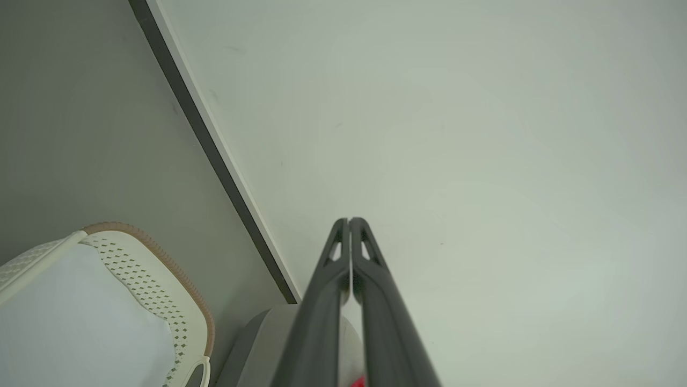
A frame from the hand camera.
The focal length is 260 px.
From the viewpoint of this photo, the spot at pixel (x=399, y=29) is 0.513 m away.
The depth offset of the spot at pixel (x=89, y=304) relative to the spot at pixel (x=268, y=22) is -0.170 m.
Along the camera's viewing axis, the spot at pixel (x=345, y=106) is 0.606 m out.
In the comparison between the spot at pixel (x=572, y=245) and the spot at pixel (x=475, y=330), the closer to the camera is the spot at pixel (x=572, y=245).
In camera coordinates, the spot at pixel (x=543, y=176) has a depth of 0.642 m.
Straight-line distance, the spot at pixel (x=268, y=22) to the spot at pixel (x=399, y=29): 0.269 m.
